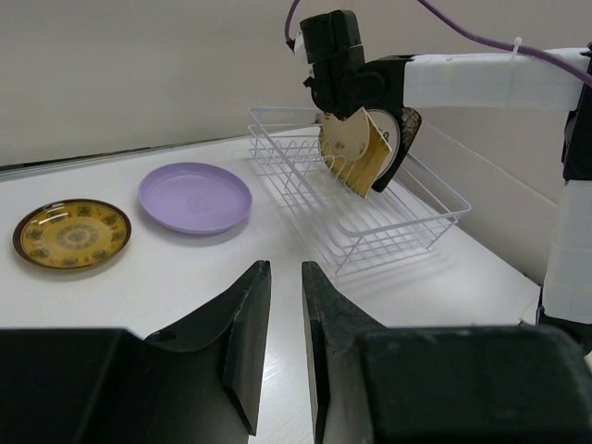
**How far apart, point to point, are the point at x=496, y=18 and the point at x=159, y=55? Use centimeters. Answer in a sentence.**
In the real scene, the point at x=496, y=18 and the point at x=159, y=55 are separated by 65.3 centimetres, point to point.

**What distance is there between the point at x=438, y=269 and the point at x=145, y=364? Use centimeters. Answer in a sentence.**
The straight-line distance between the point at x=438, y=269 and the point at x=145, y=364 is 72.2 centimetres.

**Let me check the distance from the point at x=523, y=245 to the point at x=135, y=202. Use centimeters. Answer in a sentence.**
The Euclidean distance from the point at x=523, y=245 to the point at x=135, y=202 measures 79.8 centimetres.

**How far is the point at x=523, y=245 from me, looking through this camera? Use centimeters. Answer in a sentence.**
The point at x=523, y=245 has a depth from the camera of 78.9 centimetres.

